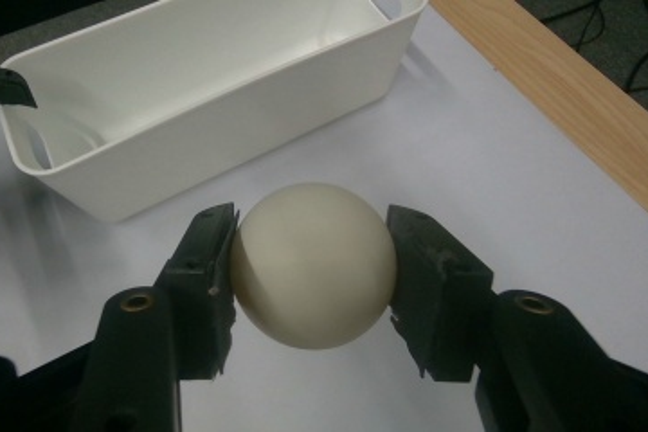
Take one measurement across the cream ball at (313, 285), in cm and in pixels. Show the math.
True size ≈ 4.0 cm
Edge pixels: (313, 184), (313, 348)
Size in the image = 348 − 184 = 164 px
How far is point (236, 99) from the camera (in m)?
0.239
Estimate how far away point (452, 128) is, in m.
0.325
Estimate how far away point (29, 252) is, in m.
0.300
